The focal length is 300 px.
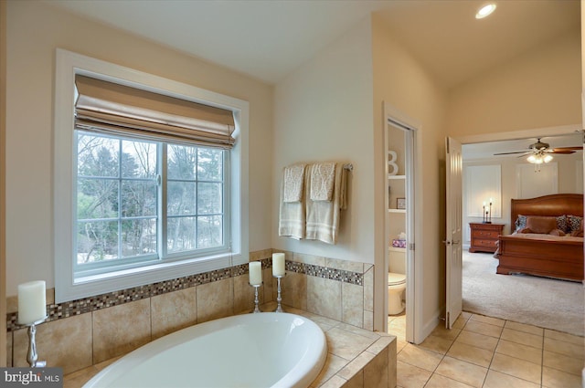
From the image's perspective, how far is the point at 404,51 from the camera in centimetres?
255

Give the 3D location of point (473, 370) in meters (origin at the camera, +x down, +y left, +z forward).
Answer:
(1.37, -1.40, 2.35)

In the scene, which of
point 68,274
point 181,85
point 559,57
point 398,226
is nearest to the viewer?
point 68,274

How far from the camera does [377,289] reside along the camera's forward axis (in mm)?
2133

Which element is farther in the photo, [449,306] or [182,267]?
[449,306]

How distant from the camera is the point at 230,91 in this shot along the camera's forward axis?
2.40 metres

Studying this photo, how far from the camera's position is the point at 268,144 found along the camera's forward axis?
2.72m

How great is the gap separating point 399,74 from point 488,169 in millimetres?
6313

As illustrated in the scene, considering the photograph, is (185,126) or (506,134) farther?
(506,134)

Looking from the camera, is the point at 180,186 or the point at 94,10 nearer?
the point at 94,10

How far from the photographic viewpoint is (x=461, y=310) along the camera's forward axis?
3.54 metres

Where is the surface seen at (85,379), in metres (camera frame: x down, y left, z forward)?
(0.95, 1.06, 1.55)

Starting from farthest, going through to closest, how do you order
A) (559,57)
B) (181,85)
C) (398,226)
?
(398,226) → (559,57) → (181,85)

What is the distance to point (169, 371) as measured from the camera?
1739mm

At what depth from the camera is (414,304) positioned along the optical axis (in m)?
2.71

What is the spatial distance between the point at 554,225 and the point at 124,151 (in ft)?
25.3

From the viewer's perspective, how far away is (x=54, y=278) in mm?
1578

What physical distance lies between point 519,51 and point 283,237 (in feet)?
9.58

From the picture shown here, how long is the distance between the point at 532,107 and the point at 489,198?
513cm

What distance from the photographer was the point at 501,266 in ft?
17.5

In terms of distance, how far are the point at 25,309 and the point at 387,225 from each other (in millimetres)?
2112

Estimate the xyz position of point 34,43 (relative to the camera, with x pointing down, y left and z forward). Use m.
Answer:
(-0.76, 1.30, 1.52)

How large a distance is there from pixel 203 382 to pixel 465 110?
11.8 feet
